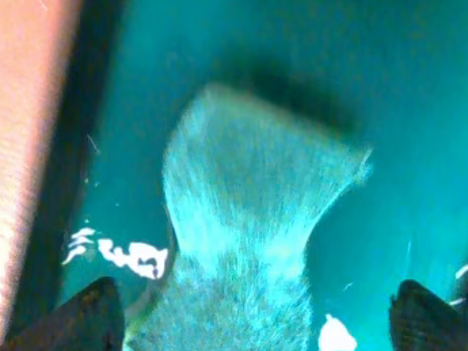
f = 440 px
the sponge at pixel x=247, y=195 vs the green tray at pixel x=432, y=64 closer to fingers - The sponge
